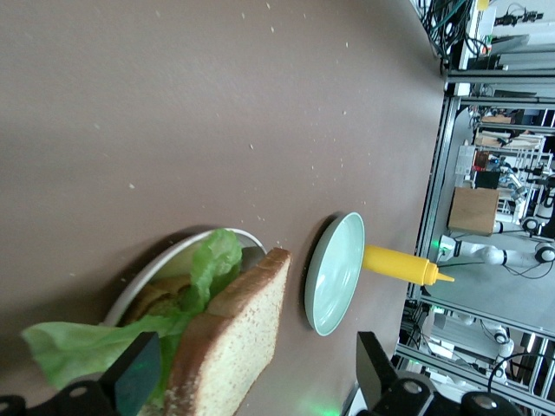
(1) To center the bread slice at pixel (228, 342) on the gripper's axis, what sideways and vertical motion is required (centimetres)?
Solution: 2.2 to the left and 2.3 down
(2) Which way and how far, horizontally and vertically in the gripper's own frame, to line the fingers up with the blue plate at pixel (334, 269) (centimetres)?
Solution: 10.0 to the right and 7.0 down
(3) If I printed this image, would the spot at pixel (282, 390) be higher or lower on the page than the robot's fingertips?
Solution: lower
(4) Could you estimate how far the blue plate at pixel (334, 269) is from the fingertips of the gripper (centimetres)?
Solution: 41.6
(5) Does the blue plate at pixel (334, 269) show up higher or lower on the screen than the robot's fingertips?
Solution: higher
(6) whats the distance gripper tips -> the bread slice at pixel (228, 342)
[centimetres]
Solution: 5.3
